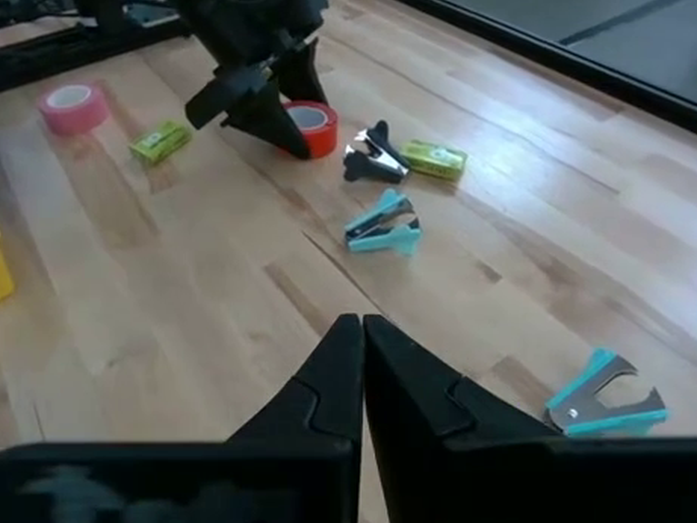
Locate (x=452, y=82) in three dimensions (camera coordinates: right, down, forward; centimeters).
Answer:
(11.2, -19.3, 53.6)

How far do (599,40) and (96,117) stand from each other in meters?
2.64

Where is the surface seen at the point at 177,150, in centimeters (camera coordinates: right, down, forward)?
(-16.2, -10.5, 45.8)

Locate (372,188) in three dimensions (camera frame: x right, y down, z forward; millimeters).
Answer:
(20, -62, 420)

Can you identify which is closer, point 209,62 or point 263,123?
point 263,123

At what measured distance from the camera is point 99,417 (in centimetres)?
28.3

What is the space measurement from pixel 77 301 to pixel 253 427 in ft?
1.09

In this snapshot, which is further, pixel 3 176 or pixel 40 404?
pixel 3 176

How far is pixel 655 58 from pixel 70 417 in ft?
9.14

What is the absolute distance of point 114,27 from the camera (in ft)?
1.91

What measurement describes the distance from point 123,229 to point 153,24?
1.141 feet

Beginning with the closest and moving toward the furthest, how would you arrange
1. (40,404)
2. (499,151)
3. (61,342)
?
(40,404) < (61,342) < (499,151)

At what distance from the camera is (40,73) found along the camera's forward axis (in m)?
0.55

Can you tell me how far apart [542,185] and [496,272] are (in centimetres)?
11.2

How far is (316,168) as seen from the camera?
0.44 meters

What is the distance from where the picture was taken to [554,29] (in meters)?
2.54

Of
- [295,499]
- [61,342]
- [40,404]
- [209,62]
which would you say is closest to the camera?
[295,499]

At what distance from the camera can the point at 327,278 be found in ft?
1.16

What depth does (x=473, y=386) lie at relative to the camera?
0.242ft

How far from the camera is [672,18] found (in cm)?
258.5

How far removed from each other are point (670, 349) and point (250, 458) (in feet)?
1.15

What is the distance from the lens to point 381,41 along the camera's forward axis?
23.69 inches

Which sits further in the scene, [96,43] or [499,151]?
[96,43]
